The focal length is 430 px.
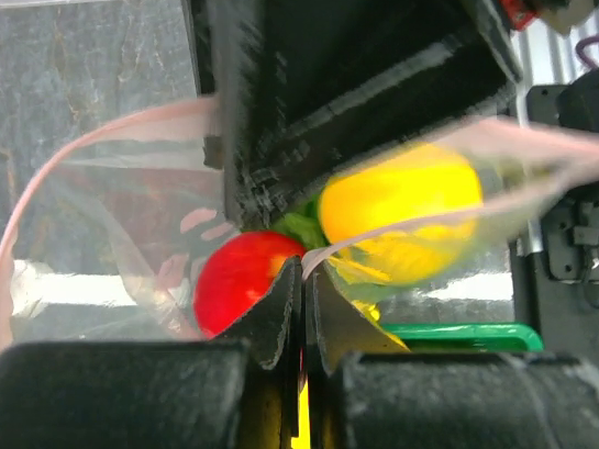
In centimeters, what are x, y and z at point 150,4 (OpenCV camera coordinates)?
(-19.2, -28.3, 54.6)

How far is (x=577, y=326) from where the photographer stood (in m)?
0.37

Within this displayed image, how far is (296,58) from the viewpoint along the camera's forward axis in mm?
81

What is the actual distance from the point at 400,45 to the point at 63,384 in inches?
3.06

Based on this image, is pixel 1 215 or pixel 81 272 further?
pixel 1 215

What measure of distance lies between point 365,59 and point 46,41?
2.034 ft

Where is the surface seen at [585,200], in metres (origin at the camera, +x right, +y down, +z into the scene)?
(0.258, -0.022, 0.379)

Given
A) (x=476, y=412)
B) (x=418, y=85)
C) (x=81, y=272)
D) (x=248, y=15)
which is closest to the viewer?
(x=476, y=412)

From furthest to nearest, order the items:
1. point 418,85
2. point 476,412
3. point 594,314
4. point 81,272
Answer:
point 81,272 > point 594,314 > point 418,85 > point 476,412

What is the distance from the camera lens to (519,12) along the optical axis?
8.7 cm

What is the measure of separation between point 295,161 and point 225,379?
0.08 meters

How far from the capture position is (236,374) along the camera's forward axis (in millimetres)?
38

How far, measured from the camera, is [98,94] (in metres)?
0.52

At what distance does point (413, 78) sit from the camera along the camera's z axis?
0.09 m

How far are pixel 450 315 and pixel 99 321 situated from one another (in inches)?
13.49

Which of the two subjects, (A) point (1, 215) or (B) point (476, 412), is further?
(A) point (1, 215)

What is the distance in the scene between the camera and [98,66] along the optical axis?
1.749ft

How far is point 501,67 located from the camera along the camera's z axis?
3.29 inches

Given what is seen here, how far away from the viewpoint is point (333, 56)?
8.3cm

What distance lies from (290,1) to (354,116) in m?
0.03

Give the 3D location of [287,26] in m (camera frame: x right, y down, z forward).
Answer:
(-0.002, -0.035, 0.075)

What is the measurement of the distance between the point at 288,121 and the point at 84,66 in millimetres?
545

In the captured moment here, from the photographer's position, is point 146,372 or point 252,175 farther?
point 252,175
